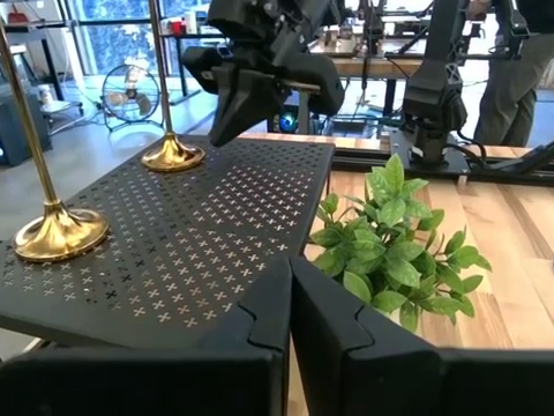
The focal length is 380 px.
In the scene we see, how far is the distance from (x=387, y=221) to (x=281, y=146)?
0.22m

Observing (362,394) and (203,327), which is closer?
(362,394)

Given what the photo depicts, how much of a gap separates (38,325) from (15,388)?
0.20 meters

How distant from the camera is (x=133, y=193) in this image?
0.35m

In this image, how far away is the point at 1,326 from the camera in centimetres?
20.5

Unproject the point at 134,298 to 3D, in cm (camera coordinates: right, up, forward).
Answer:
(-8.7, -5.5, 22.1)

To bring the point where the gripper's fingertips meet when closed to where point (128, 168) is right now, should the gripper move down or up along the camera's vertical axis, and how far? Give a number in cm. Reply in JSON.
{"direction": "up", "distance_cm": 6.4}

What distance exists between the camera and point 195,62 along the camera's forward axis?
414mm

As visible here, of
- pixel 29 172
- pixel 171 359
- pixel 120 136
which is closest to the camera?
pixel 171 359

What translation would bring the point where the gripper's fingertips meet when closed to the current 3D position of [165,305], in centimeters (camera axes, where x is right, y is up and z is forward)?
(-7.0, -3.8, 10.8)

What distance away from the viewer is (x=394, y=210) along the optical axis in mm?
264

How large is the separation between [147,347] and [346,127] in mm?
2823

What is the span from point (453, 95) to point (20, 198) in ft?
9.28

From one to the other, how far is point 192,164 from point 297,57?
0.16 metres

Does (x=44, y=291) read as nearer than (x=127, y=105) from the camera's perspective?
Yes

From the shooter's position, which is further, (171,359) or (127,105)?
(127,105)

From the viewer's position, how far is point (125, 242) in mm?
278

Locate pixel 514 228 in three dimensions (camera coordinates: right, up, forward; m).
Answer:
(0.340, -0.029, 0.552)

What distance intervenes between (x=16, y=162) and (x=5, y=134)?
0.25m

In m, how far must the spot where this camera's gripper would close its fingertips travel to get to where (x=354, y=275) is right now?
0.18

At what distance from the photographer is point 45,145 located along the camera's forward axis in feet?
10.62

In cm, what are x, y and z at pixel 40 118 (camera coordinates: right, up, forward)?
(-210.7, 79.9, 320.4)

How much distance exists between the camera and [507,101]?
2136mm

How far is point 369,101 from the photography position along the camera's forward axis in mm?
3547

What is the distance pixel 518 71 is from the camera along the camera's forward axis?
2002 millimetres

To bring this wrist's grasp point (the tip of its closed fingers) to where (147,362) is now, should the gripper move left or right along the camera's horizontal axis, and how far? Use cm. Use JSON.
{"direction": "left", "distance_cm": 1.6}

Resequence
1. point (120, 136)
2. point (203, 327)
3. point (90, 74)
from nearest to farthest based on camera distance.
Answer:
point (203, 327)
point (120, 136)
point (90, 74)
